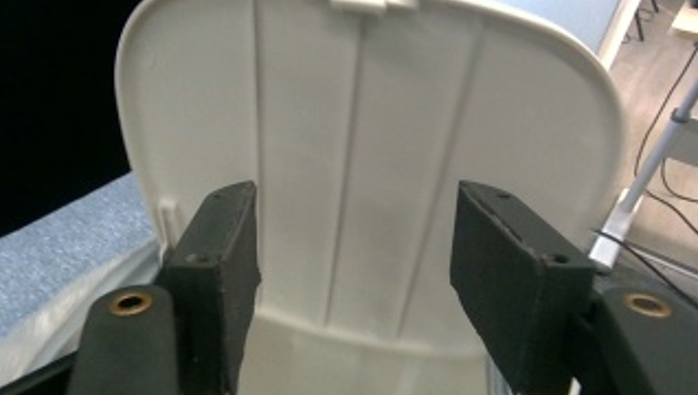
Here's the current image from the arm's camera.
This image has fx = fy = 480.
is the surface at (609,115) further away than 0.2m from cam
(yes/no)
No.
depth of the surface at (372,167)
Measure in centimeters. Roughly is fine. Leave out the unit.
17
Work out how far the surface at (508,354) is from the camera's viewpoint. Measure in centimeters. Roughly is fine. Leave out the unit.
8
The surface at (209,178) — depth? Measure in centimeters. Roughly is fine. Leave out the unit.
19
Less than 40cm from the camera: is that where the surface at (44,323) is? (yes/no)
Yes.
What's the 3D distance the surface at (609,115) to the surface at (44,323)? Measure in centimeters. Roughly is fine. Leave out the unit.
21
